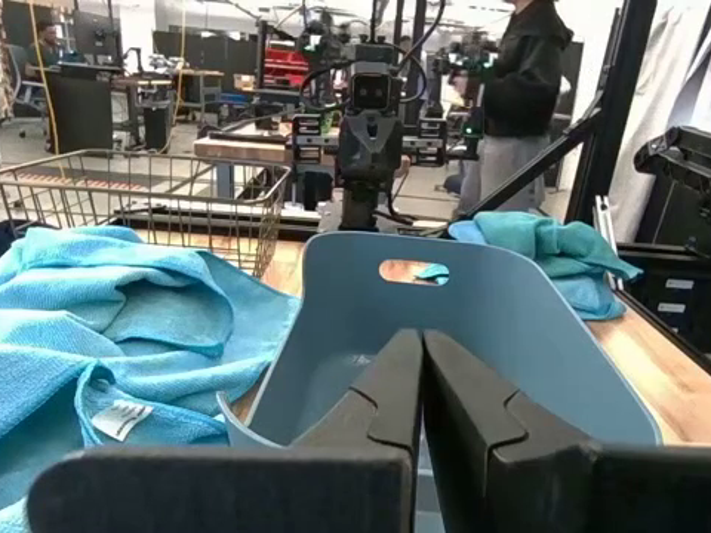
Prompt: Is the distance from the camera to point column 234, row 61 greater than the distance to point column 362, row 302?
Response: yep

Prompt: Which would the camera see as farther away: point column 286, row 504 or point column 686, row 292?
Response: point column 686, row 292

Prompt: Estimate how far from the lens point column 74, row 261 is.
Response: ~46.2 centimeters

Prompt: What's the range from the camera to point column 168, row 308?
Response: ~43.9 centimeters

